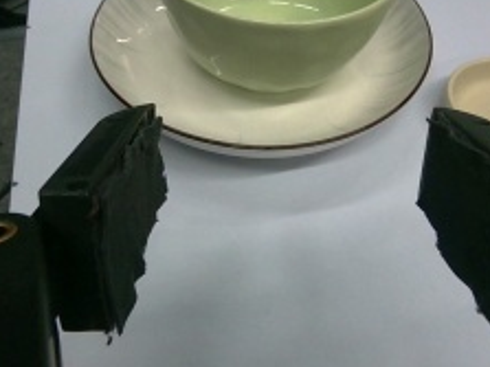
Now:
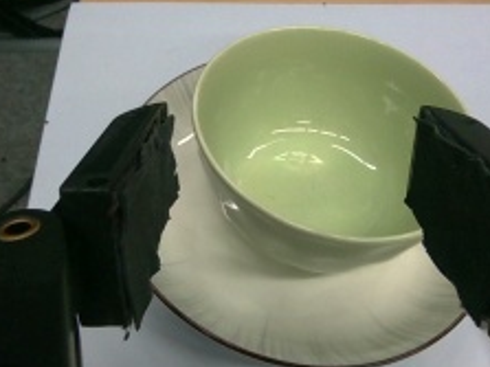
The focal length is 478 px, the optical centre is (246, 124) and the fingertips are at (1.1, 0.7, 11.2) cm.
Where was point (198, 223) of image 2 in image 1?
[173, 79]
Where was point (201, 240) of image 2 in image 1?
[175, 91]
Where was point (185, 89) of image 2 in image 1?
out of view
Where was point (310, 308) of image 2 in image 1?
[279, 126]
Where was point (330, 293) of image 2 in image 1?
[297, 113]
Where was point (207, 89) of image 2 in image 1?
out of view
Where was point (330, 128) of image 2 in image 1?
out of view
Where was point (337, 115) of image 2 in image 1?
out of view
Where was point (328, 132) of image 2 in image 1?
out of view
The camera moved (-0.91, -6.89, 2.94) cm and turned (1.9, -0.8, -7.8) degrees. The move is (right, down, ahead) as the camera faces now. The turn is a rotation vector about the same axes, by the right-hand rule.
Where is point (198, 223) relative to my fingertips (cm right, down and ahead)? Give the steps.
In image 1: (173, 79)
Lens distortion: small
Corrected for the turn = (173, 79) rotated by (-1.9, 0.8, 7.8) degrees = (186, 86)
Shift in y = 86 - 223 = -137 px
Pixels from centre = 86 - 124 = -38 px
Depth = (focal length * move down - pixels from centre * move ahead) / shift = (478 * (-6.89) - (-38) * 2.94) / (-137) = (-3293.42 - (-111.72)) / (-137) = -3181.7 / (-137) = 23.2 cm
Right of the camera = (x - centre x) * depth / focal length = (198 - 246) * 23.2 / 478 = -2.3 cm
Down from the camera = (y - centre y) * depth / focal length = (223 - 124) * 23.2 / 478 = 4.8 cm
From the fingertips = (right, down, depth) - fingertips = (-2.3, 4.8, 23.2) - (1.1, 0.7, 11.2) = (-3.4, 4.1, 12.0) cm
Between the fingers? no
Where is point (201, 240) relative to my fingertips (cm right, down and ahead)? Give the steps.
In image 1: (175, 91)
Lens distortion: small
Corrected for the turn = (175, 91) rotated by (-1.9, 0.8, 7.8) degrees = (186, 98)
Shift in y = 98 - 240 = -142 px
Pixels from centre = 98 - 124 = -26 px
Depth = (focal length * move down - pixels from centre * move ahead) / shift = (478 * (-6.89) - (-26) * 2.94) / (-142) = (-3293.42 - (-76.44)) / (-142) = -3216.98 / (-142) = 22.7 cm
Right of the camera = (x - centre x) * depth / focal length = (201 - 246) * 22.7 / 478 = -2.1 cm
Down from the camera = (y - centre y) * depth / focal length = (240 - 124) * 22.7 / 478 = 5.5 cm
From the fingertips = (right, down, depth) - fingertips = (-2.1, 5.5, 22.7) - (1.1, 0.7, 11.2) = (-3.2, 4.8, 11.5) cm
Between the fingers? no
